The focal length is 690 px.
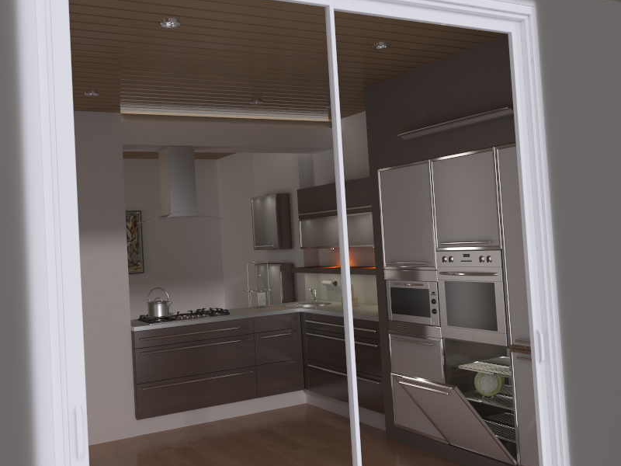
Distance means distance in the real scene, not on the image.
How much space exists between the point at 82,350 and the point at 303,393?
454 centimetres

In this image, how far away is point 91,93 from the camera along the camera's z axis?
4.97 metres

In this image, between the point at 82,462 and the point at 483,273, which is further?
the point at 483,273

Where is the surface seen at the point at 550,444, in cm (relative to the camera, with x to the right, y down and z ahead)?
(113, 100, 332)

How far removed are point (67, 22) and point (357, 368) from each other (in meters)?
4.11

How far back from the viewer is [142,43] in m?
3.80

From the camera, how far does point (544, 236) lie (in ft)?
10.9

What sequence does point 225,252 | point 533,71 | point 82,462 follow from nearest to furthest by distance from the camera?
point 82,462 → point 533,71 → point 225,252

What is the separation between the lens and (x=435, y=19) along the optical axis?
3.06 m

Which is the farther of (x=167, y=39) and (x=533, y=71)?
(x=167, y=39)

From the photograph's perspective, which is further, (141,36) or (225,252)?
(225,252)

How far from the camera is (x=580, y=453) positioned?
3.34 m

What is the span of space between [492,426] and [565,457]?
144cm

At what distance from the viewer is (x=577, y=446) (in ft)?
10.9

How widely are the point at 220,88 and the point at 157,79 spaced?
544mm

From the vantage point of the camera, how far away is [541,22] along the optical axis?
3334 mm

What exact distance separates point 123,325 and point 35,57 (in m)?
3.86

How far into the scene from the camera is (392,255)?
5188 millimetres

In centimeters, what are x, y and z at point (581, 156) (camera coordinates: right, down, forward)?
(133, -38, 344)

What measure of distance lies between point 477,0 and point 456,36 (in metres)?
0.98

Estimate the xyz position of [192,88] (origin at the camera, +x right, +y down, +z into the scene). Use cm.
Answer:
(-87, -106, 499)

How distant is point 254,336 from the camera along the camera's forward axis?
622cm

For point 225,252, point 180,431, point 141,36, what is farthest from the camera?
point 225,252
